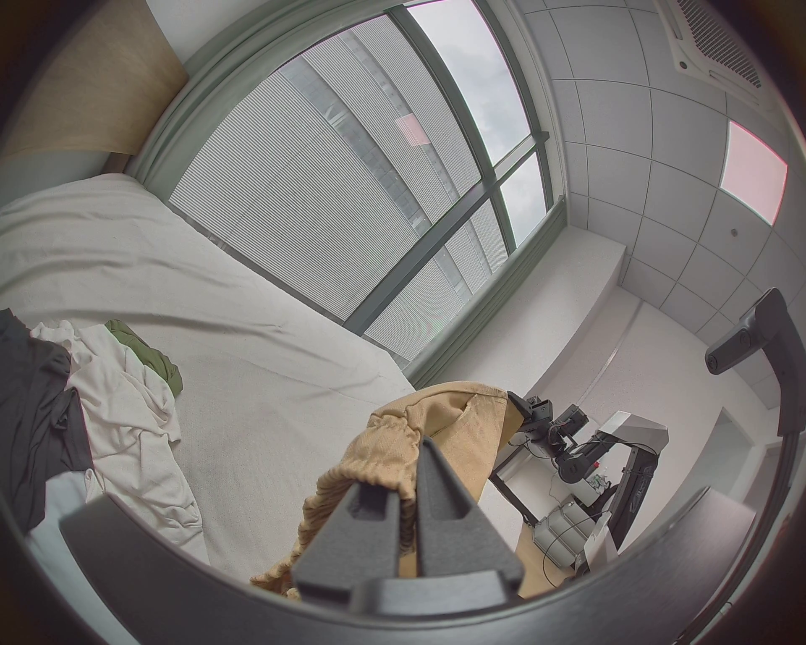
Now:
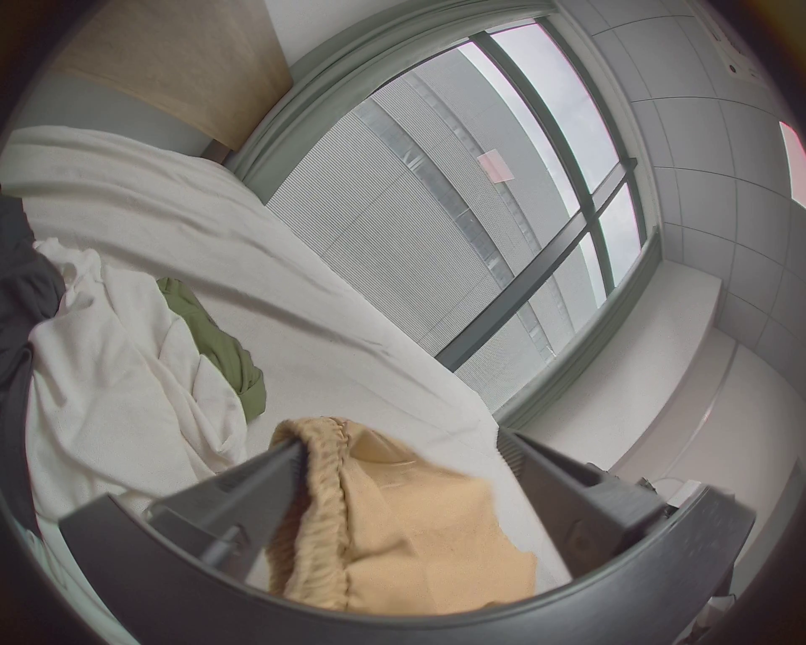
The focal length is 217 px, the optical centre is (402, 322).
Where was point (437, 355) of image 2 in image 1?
[346, 321]
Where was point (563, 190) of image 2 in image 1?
[470, 159]
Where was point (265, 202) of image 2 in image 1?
[166, 198]
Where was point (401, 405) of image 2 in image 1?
[286, 372]
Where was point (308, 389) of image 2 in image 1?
[208, 371]
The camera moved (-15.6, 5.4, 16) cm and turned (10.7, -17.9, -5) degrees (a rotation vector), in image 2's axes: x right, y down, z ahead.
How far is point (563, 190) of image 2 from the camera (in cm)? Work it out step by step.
In image 1: (470, 159)
Lens distortion: too large to triangulate
Estimated depth: about 117.6 cm
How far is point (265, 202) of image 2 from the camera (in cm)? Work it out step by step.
In image 1: (166, 198)
Lens distortion: too large to triangulate
Estimated depth: about 76.5 cm
